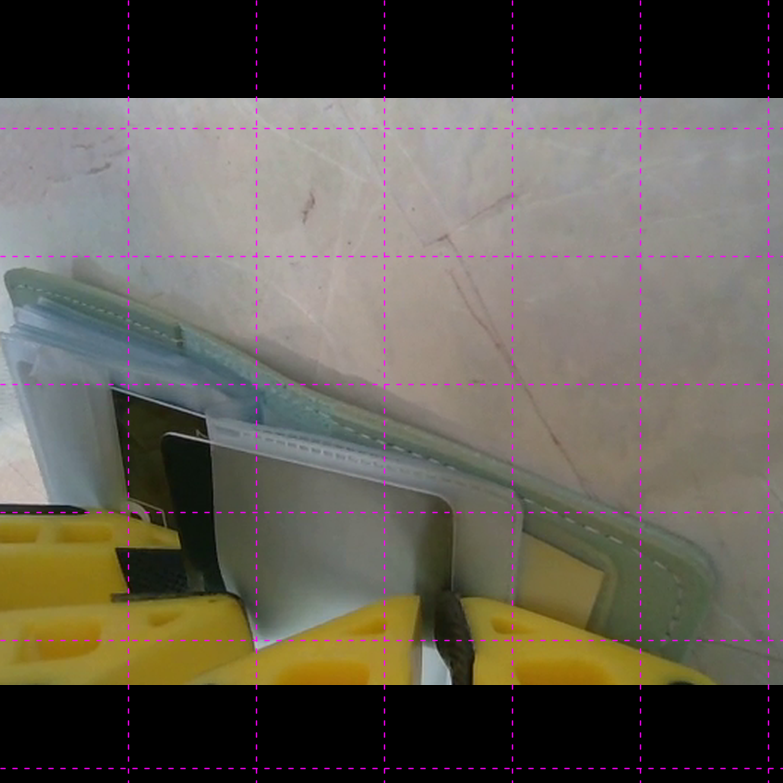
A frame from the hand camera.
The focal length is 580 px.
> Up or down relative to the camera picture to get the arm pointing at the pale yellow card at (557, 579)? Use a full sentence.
To be aimed dead at the pale yellow card at (557, 579), I should move in my camera view up.
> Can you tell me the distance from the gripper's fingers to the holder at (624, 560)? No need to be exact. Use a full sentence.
From the fingertips, the distance to the holder at (624, 560) comes to 3 cm.
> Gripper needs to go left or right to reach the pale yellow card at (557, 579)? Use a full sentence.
Relative to my fingers, the pale yellow card at (557, 579) is on my right.
